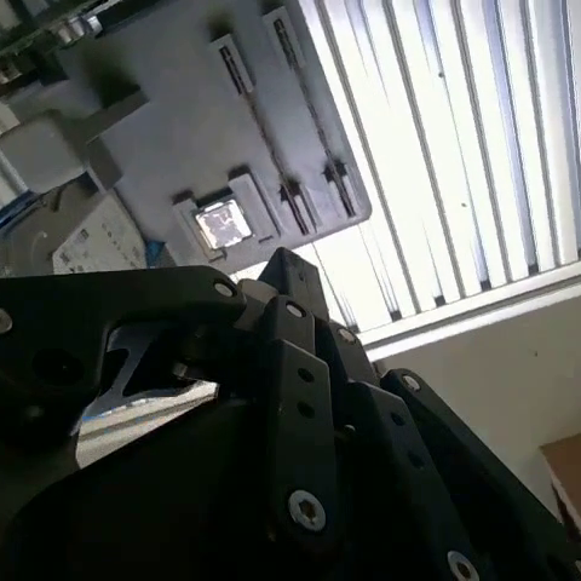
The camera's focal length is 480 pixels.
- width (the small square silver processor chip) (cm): 3.5
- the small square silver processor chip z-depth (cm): 35.6
